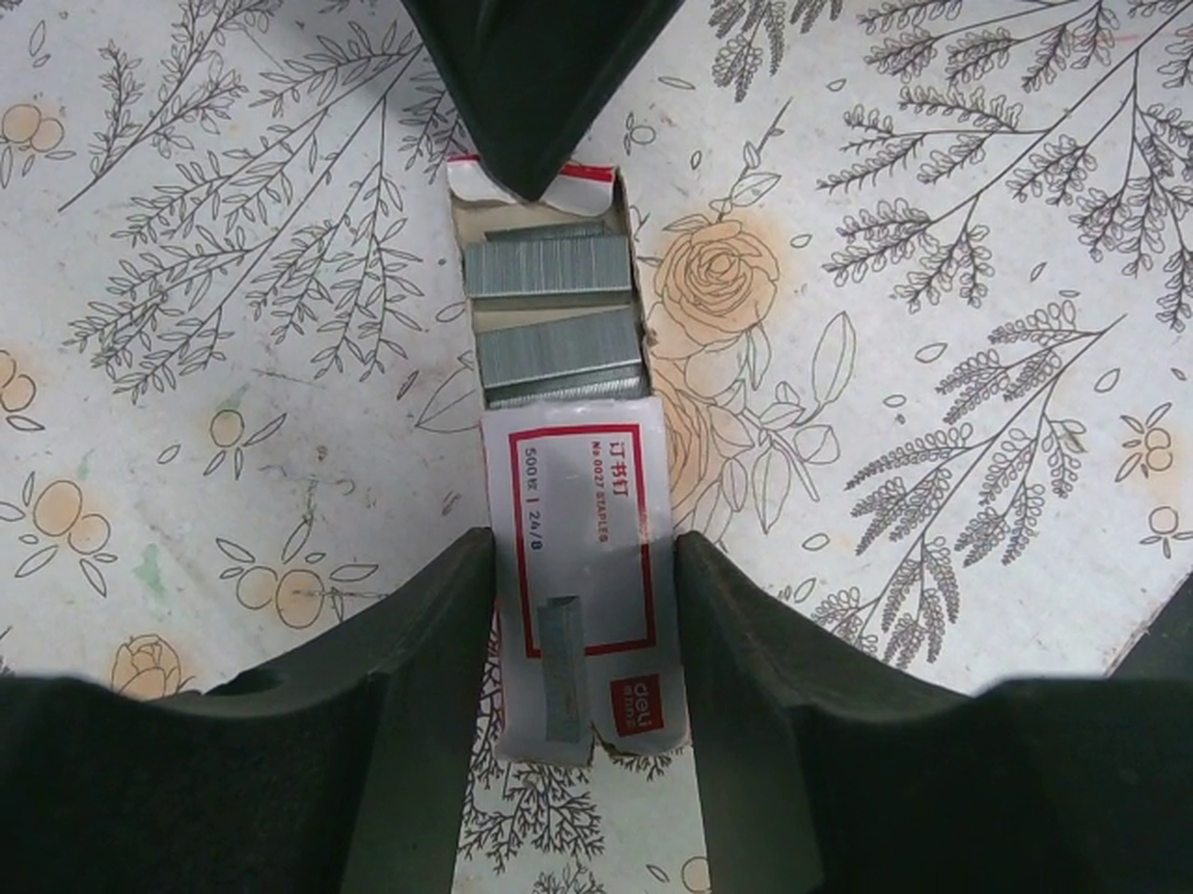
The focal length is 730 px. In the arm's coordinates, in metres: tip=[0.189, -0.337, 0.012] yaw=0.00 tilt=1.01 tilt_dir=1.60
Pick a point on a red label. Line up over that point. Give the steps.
Red label: pixel (640, 693)
Spot straight below the gripper: (582, 547)
Offset right in the picture: about 0.011 m
Offset up in the picture: about -0.027 m
Picture right, in the arm's axes = (cos(yaw), sin(yaw)) = (cos(0.00), sin(0.00)) = (1.000, 0.000)
Picture up, in the arm's axes = (-sin(yaw), cos(yaw)) = (0.000, 1.000)
Move = offset right * picture right + offset up * picture up = 0.011 * (1.000, 0.000) + (-0.027) * (0.000, 1.000) = (0.011, -0.027) m
New position = tip + move = (0.189, -0.337) + (0.011, -0.027) = (0.200, -0.364) m
Length of the move = sqrt(0.011^2 + (-0.027)^2) = 0.029 m
Lined up before moving (within 0.02 m)? 0.029 >= 0.02, so no
